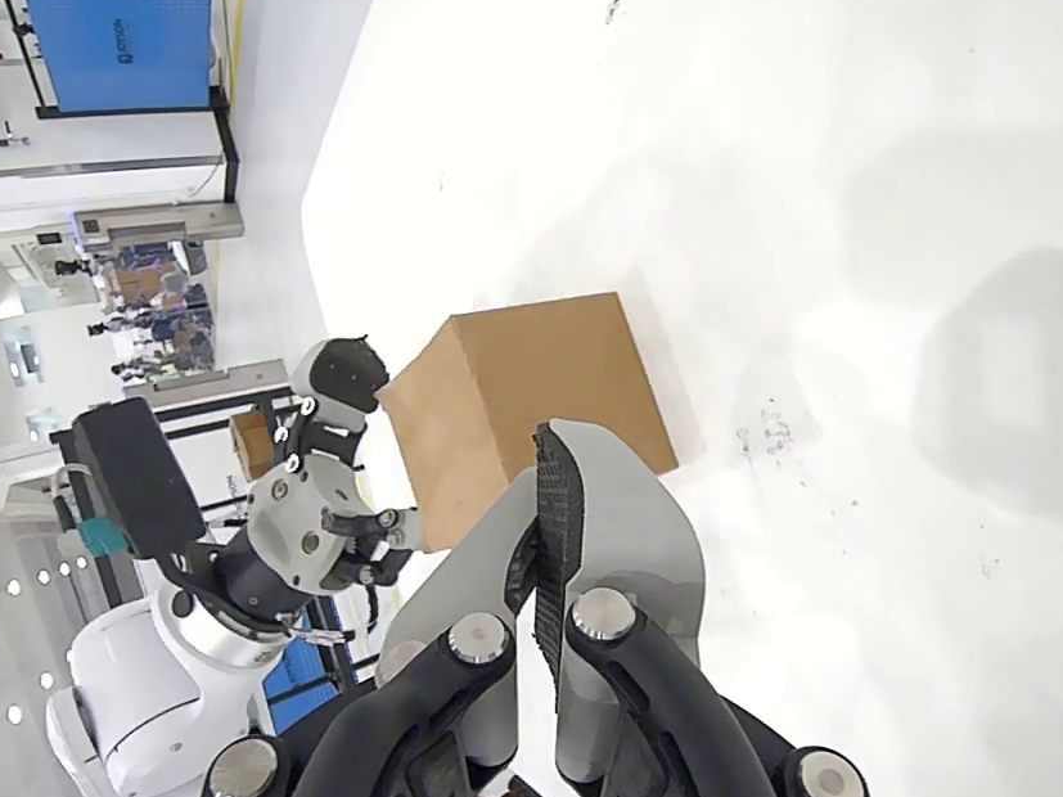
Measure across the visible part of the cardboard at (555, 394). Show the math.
Physical size ~ 11.7 cm
Edge pixels: (400, 449), (641, 365)
Size in the image = sqrt((641 - 400)**2 + (449 - 365)**2) = 255 px
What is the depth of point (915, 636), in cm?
18.6
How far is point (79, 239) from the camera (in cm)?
370.1
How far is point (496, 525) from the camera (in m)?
0.116
